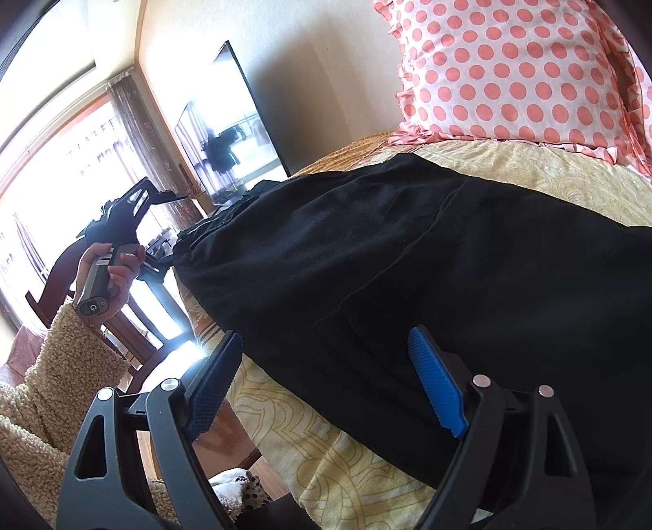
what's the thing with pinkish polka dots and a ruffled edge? a pillow
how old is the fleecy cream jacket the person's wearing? Can't tell its age from a photo.
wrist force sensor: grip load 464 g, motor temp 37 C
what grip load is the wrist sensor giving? It's reading a grip load of 464 g.
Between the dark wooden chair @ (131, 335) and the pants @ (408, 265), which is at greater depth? the dark wooden chair
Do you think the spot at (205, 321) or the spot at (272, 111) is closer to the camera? the spot at (205, 321)
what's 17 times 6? 17 times 6 is 102.
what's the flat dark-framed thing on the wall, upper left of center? That's a TV, with the window reflecting in its screen.
